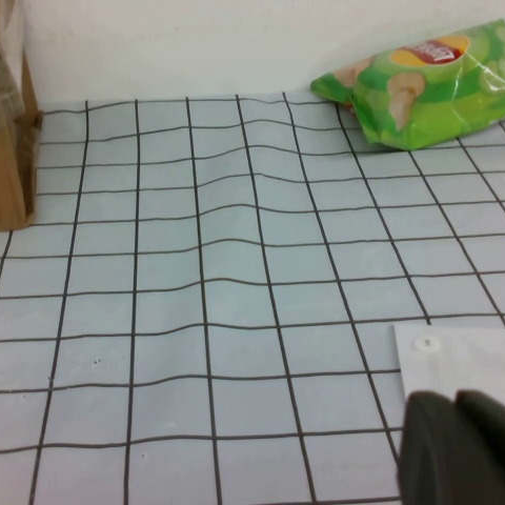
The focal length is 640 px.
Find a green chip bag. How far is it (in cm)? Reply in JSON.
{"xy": [428, 85], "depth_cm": 56.3}
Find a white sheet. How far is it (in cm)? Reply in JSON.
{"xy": [470, 359], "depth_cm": 42.2}
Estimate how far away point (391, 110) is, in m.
0.560
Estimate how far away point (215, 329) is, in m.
0.440
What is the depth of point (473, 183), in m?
0.563
